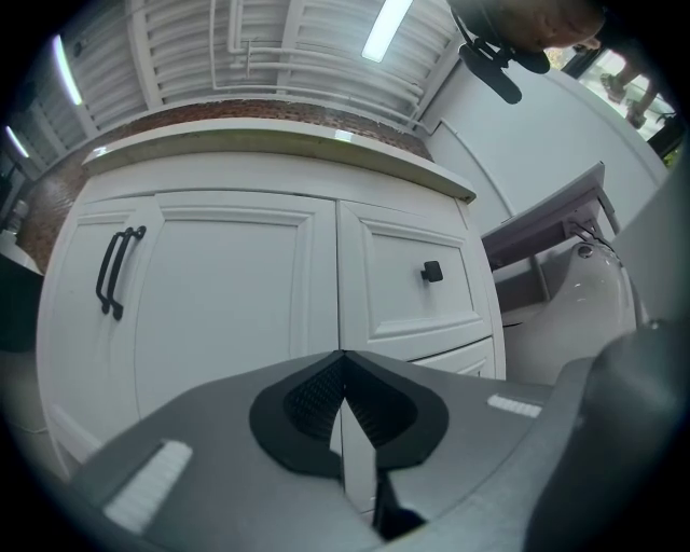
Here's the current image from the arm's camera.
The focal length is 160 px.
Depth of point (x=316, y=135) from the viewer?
Approx. 20.6 cm.
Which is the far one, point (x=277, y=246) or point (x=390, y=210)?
Point (x=390, y=210).
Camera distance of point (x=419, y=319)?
Approx. 20.2 cm.
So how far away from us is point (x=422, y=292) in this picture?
Approx. 21.8 cm.
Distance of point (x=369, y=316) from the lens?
Approx. 18.2 cm.
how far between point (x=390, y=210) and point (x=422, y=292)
Approx. 13.3 cm.
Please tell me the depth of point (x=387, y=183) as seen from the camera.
Approx. 26.9 cm.
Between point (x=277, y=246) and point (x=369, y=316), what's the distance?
Approx. 13.3 cm.
